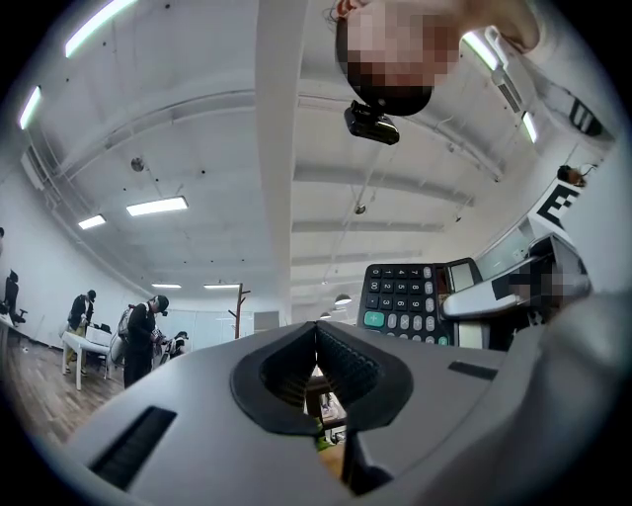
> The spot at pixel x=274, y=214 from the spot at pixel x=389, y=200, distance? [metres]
3.26
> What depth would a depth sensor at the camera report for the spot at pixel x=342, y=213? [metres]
3.71
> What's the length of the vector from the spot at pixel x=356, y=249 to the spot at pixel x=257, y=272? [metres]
3.76
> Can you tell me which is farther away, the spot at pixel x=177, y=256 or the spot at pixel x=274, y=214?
spot at pixel x=177, y=256
